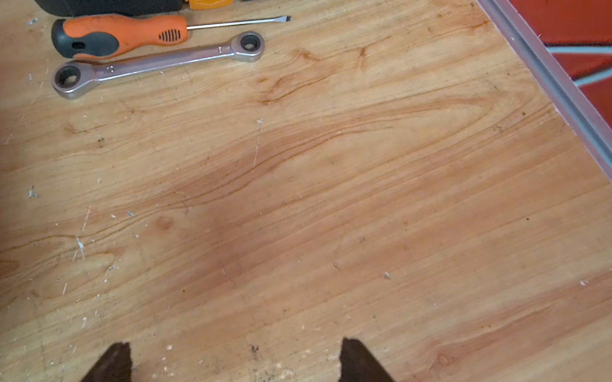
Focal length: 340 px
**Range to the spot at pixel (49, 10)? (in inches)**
About 7.5 inches

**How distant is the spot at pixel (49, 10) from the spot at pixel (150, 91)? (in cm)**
About 8.5 centimeters

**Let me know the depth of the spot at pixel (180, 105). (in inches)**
About 8.2 inches

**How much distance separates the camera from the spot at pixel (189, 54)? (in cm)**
About 21.4 centimeters

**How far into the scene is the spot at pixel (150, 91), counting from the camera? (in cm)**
About 20.6 centimeters

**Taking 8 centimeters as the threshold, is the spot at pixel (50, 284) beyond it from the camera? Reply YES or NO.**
YES

